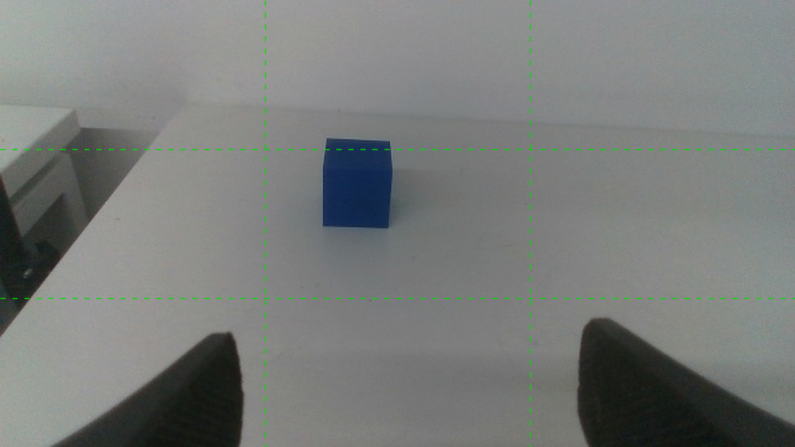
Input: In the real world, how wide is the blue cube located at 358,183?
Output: 51 millimeters
